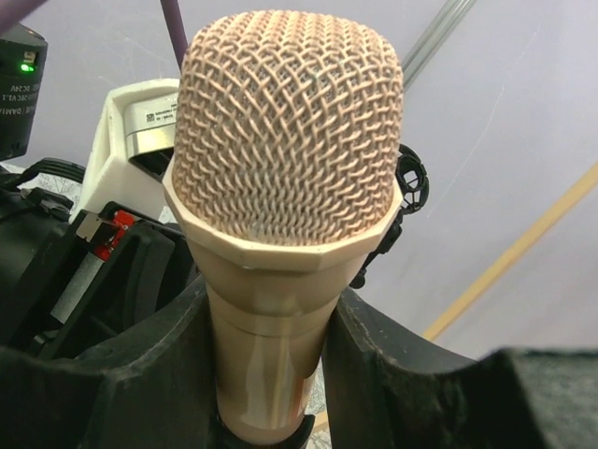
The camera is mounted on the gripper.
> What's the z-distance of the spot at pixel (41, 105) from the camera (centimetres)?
Looks like 53.2cm.
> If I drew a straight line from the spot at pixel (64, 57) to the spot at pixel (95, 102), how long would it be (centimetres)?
They're about 7.1cm apart.
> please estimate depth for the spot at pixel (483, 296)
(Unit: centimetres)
Estimated at 66.0cm.
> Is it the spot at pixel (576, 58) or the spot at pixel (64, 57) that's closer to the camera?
The spot at pixel (64, 57), it seems.
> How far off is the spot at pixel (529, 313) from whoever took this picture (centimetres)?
The spot at pixel (529, 313) sits about 61.3cm away.
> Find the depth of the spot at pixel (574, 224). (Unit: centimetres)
I'd say 60.0cm.
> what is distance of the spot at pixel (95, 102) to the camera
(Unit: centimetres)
Depth: 56.4cm.
